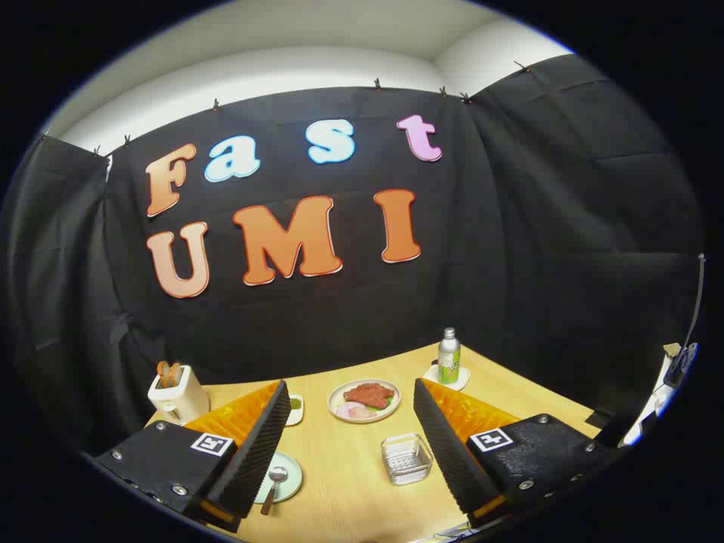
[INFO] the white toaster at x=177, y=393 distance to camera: 40.4 cm.
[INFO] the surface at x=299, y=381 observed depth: 76.5 cm.
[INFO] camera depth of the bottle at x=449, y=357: 60.5 cm.
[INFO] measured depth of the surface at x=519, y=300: 99.6 cm.
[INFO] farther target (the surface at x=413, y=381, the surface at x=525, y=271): The surface at x=525, y=271.
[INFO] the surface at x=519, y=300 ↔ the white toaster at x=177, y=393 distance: 134.6 cm.
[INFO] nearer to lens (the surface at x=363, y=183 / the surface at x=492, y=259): The surface at x=363, y=183.
